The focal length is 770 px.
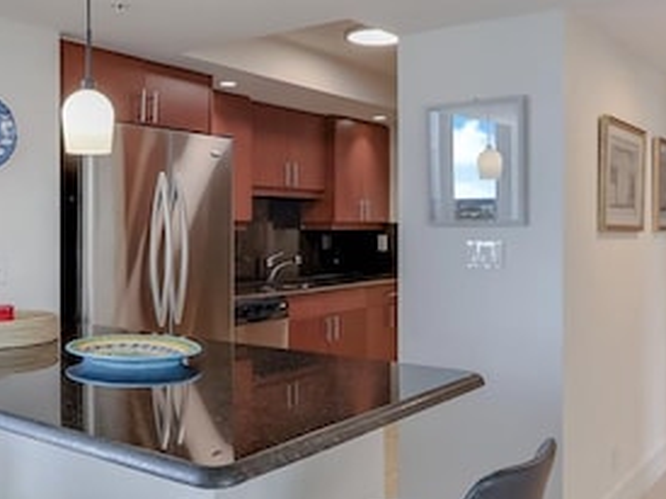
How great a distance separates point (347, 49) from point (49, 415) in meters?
3.24

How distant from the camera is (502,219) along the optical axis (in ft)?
9.68

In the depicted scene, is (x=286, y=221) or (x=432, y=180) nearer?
(x=432, y=180)

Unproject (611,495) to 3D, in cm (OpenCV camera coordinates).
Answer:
(117, 104, 328)

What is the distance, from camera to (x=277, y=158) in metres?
4.91

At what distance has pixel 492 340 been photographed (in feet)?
9.86

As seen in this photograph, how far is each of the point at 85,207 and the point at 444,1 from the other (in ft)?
5.26

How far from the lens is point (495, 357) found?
2996mm

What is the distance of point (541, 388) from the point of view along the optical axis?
287 centimetres

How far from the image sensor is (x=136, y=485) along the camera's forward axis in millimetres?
1696

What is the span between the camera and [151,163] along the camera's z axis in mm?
3358

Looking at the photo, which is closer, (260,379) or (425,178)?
(260,379)

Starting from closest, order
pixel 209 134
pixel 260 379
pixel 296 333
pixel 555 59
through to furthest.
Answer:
pixel 260 379 < pixel 555 59 < pixel 209 134 < pixel 296 333

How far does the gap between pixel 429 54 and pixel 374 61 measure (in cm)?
148

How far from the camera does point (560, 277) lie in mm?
2842

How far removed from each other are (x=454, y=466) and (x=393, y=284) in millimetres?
2572

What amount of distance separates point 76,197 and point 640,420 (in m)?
2.78

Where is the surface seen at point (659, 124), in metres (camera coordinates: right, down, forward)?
(1.64, -0.63, 3.95)

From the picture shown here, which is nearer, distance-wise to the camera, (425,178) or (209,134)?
(425,178)

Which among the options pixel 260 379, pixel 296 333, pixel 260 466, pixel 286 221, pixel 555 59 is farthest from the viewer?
pixel 286 221

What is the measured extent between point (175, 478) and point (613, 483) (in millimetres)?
2652

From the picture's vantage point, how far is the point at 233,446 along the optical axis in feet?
4.28

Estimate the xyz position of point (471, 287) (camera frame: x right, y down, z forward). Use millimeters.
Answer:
(541, 149, 3060)
